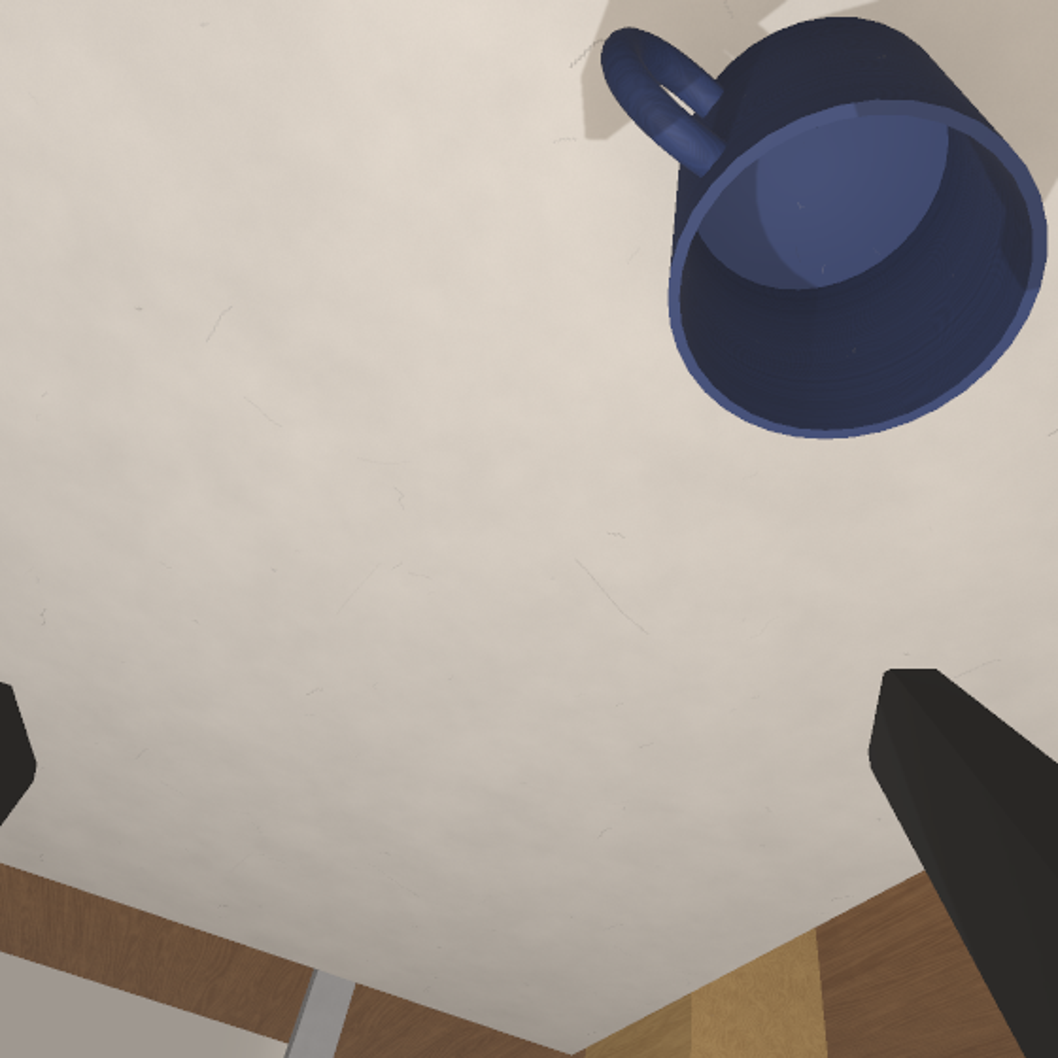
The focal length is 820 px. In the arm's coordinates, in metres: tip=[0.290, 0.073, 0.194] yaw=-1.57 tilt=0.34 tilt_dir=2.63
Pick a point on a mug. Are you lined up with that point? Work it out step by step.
Mug: pixel (834, 225)
Going straight down, the gripper lands at: (614, 145)
Offset right in the picture ≈ 0.077 m
Offset up in the picture ≈ -0.021 m
Picture right, in the arm's axes = (cos(yaw), sin(yaw)) = (cos(-1.57), sin(-1.57)) = (0.001, -1.000)
Picture up, in the arm's axes = (-sin(yaw), cos(yaw)) = (1.000, 0.001)
Move = offset right · picture right + offset up · picture up = 0.077 · (0.001, -1.000) + (-0.021) · (1.000, 0.001) = (-0.021, -0.077) m
New position = tip + move = (0.290, 0.073) + (-0.021, -0.077) = (0.269, -0.004) m
Length of the move = √((-0.021)² + (-0.077)²) = 0.080 m
Lined up (within 0.02 m)? 0.080 ≥ 0.02, so no
